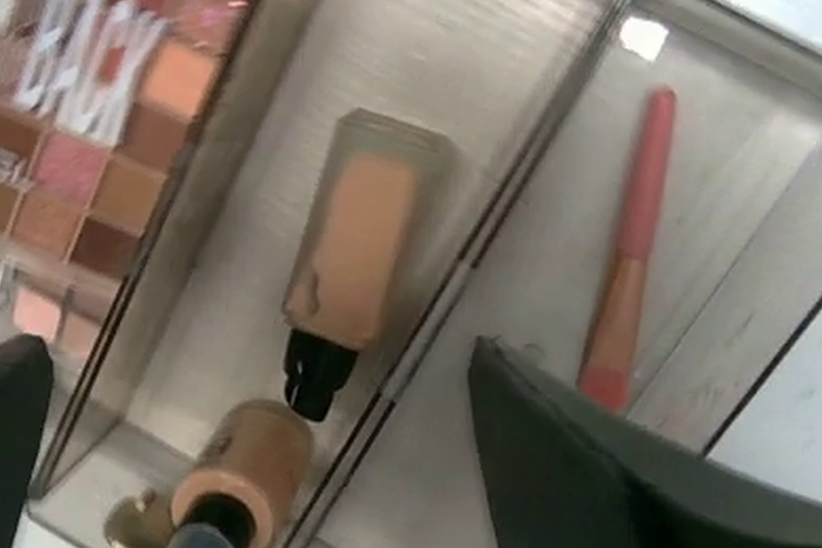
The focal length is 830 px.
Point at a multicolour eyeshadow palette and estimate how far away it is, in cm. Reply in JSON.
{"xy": [28, 60], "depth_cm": 22.9}
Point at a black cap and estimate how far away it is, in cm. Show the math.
Location: (319, 365)
Opposite edges: (284, 367), (339, 388)
Span in pixels = sqrt((339 - 284)**2 + (388 - 367)**2) = 59 px
Physical span ~ 2.0 cm
Depth = focal length * physical span / span in pixels = 830 * 2.0 / 59 = 28.1 cm
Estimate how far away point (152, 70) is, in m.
0.231
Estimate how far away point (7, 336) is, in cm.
32.8
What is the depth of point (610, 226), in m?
0.263
